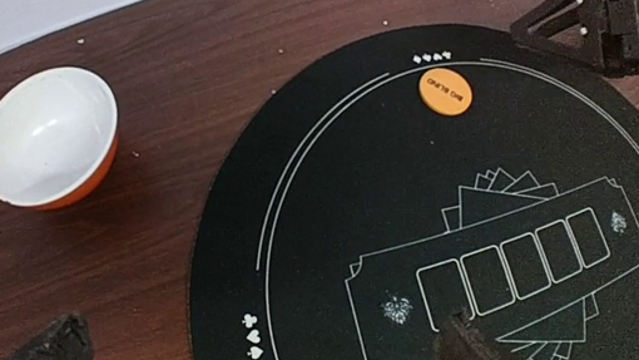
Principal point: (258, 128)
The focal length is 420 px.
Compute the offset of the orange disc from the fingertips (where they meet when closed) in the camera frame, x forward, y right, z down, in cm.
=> 25.0, 16.2, -8.5
